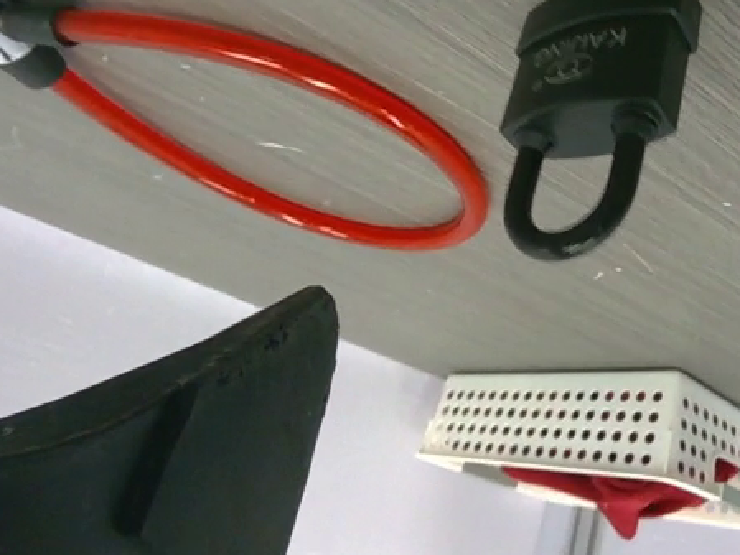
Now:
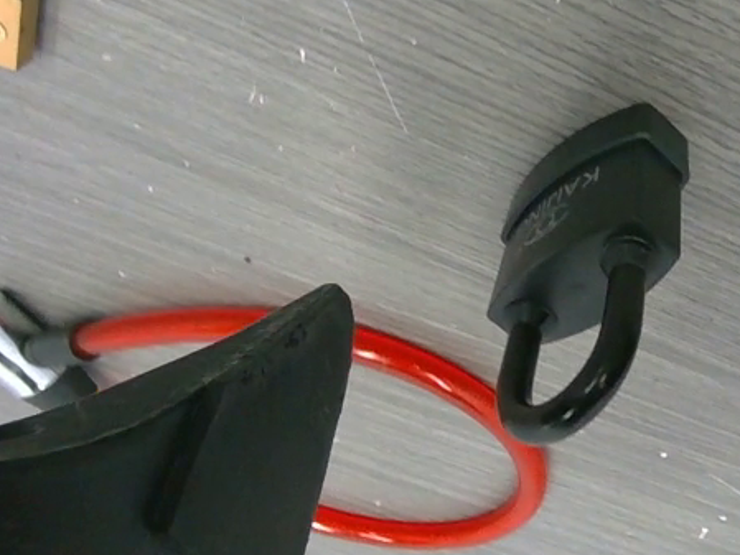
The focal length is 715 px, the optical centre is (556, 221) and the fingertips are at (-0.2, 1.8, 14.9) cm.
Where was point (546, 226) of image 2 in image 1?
[568, 71]
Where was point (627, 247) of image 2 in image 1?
[637, 120]
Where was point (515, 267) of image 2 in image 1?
[530, 98]
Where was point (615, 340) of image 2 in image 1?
[617, 196]
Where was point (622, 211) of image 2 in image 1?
[639, 87]
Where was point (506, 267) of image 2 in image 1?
[521, 92]
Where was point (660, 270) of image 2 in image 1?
[657, 137]
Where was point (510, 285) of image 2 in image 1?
[524, 114]
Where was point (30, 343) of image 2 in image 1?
[2, 14]
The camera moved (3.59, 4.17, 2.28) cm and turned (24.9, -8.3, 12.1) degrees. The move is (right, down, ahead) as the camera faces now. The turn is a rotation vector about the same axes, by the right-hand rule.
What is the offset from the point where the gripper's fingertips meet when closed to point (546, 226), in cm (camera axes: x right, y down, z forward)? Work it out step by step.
Match in image 1: (568, 71)
Lens distortion: small
With the camera's turn undone = (568, 71) rotated by (-24.9, 8.3, -12.1) degrees = (675, 374)
Shift in y = 374 - 226 = 148 px
Pixels from centre = 374 - 221 = 153 px
Depth = (focal length * move down - pixels from centre * move ahead) / shift = (715 * 4.17 - 153 * 2.28) / 148 = (2981.55 - 348.84) / 148 = 2632.71 / 148 = 17.8 cm
Right of the camera = (x - centre x) * depth / focal length = (546 - 556) * 17.8 / 715 = -0.2 cm
Down from the camera = (y - centre y) * depth / focal length = (226 - 221) * 17.8 / 715 = 0.1 cm
Offset = (right, down, depth) - fingertips = (-0.2, 0.1, 17.8) - (-0.2, 1.8, 14.9) = (0.0, -1.7, 2.9) cm
Between the fingers? no
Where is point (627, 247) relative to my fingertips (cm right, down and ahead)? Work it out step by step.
Match in image 1: (637, 120)
Lens distortion: small
With the camera's turn undone = (637, 120) rotated by (-24.9, 8.3, -12.1) degrees = (759, 410)
Shift in y = 410 - 247 = 163 px
Pixels from centre = 410 - 221 = 189 px
Depth = (focal length * move down - pixels from centre * move ahead) / shift = (715 * 4.17 - 189 * 2.28) / 163 = (2981.55 - 430.92) / 163 = 2550.63 / 163 = 15.6 cm
Right of the camera = (x - centre x) * depth / focal length = (627 - 556) * 15.6 / 715 = 1.5 cm
Down from the camera = (y - centre y) * depth / focal length = (247 - 221) * 15.6 / 715 = 0.6 cm
Offset = (right, down, depth) - fingertips = (1.5, 0.6, 15.6) - (-0.2, 1.8, 14.9) = (1.7, -1.2, 0.7) cm
Between the fingers? maybe
